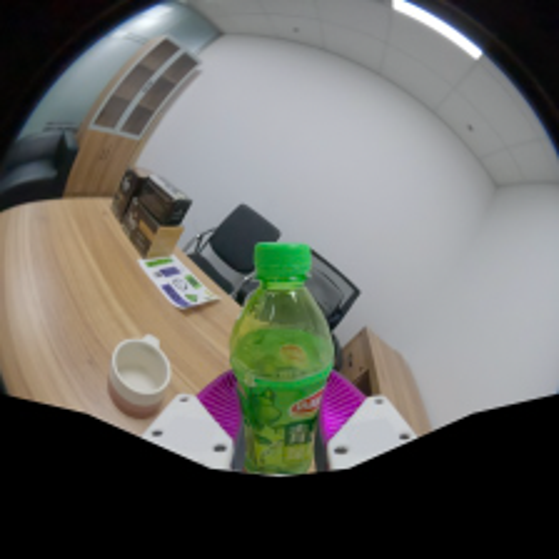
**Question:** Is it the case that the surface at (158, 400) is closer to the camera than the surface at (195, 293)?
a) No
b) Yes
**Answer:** b

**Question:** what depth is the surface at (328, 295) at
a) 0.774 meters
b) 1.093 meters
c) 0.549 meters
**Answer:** b

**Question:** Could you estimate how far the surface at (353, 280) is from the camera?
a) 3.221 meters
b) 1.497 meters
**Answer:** b

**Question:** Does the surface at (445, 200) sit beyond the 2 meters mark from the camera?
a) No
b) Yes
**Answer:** a

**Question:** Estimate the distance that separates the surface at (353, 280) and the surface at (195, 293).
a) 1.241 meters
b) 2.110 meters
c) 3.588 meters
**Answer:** a

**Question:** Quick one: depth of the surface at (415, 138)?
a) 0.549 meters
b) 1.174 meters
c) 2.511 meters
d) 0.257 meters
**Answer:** b

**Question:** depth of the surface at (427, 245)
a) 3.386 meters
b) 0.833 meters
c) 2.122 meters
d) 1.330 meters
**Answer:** d

